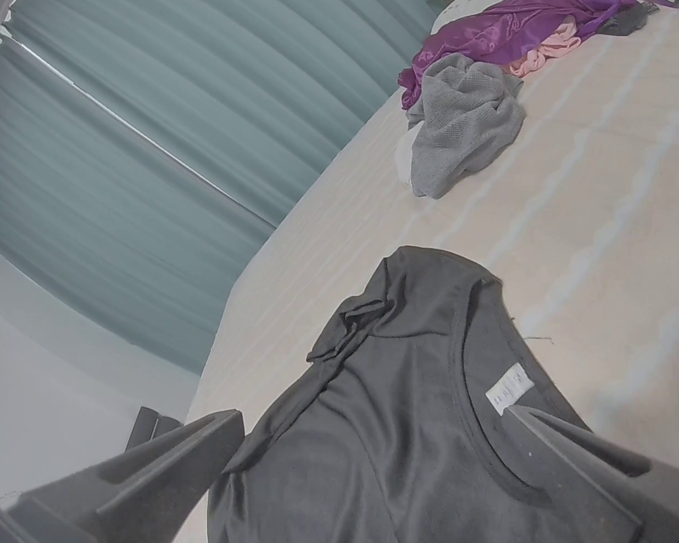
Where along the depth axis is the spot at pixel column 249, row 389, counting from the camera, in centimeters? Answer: ~52.4 cm
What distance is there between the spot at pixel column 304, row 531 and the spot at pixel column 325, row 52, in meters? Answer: ~1.674 m
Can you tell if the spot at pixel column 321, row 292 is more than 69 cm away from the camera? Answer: nope
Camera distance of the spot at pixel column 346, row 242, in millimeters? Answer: ~528 mm
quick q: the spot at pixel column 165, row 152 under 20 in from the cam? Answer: nope
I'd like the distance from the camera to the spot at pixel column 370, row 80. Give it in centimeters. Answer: ~130.0 cm
